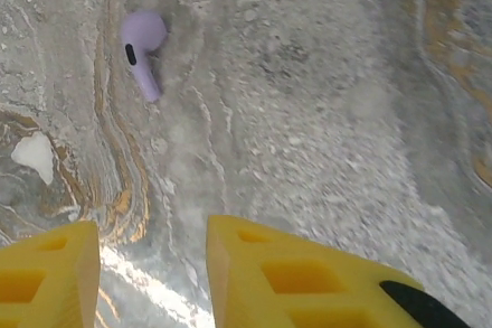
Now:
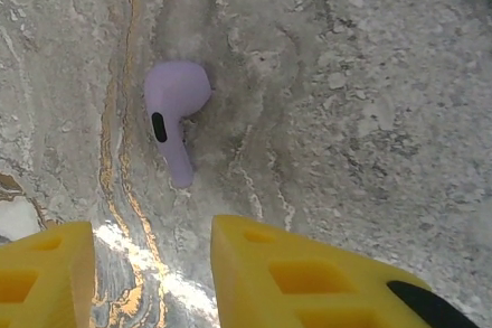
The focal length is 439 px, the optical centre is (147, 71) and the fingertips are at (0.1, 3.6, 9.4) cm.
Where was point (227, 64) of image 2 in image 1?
[177, 13]
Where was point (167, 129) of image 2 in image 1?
[136, 56]
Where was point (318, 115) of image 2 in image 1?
[240, 41]
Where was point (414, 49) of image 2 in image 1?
out of view
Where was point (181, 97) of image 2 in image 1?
[146, 38]
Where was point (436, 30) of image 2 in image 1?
out of view
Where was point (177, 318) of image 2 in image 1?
[157, 209]
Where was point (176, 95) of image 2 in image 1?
[142, 37]
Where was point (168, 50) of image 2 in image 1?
[136, 9]
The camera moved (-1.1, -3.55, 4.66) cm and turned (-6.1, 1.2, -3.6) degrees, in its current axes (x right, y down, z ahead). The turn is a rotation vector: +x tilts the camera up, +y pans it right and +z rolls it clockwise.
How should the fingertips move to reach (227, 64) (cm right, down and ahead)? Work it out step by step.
Match in image 1: (177, 13)
Lens distortion: small
Without the rotation = (177, 13) rotated by (6.1, -1.2, 3.6) degrees = (173, -34)
Parallax in y = -34 - 64 = -98 px
Pixels from centre = -34 - 71 = -105 px
Depth = (focal length · move down - pixels from centre · move ahead) / parallax = (439 · (-3.55) - (-105) · 4.66) / (-98) = (-1558.45 - (-489.3)) / (-98) = -1069.15 / (-98) = 10.9 cm
Right of the camera = (x - centre x) · depth / focal length = (227 - 147) · 10.9 / 439 = 2.0 cm
Down from the camera = (y - centre y) · depth / focal length = (64 - 71) · 10.9 / 439 = -0.2 cm
Offset = (right, down, depth) - fingertips = (2.0, -0.2, 10.9) - (0.1, 3.6, 9.4) = (1.9, -3.8, 1.5) cm
Would closing now pinch that exact spot? no
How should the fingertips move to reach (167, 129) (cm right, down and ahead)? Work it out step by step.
Match in image 1: (136, 56)
Lens distortion: small
Without the rotation = (136, 56) rotated by (6.1, -1.2, 3.6) degrees = (129, 8)
Parallax in y = 8 - 129 = -121 px
Pixels from centre = 8 - 71 = -63 px
Depth = (focal length · move down - pixels from centre · move ahead) / parallax = (439 · (-3.55) - (-63) · 4.66) / (-121) = (-1558.45 - (-293.58)) / (-121) = -1264.87 / (-121) = 10.5 cm
Right of the camera = (x - centre x) · depth / focal length = (167 - 147) · 10.5 / 439 = 0.5 cm
Down from the camera = (y - centre y) · depth / focal length = (129 - 71) · 10.5 / 439 = 1.4 cm
Offset = (right, down, depth) - fingertips = (0.5, 1.4, 10.5) - (0.1, 3.6, 9.4) = (0.4, -2.2, 1.1) cm
Would closing now pinch that exact spot? no
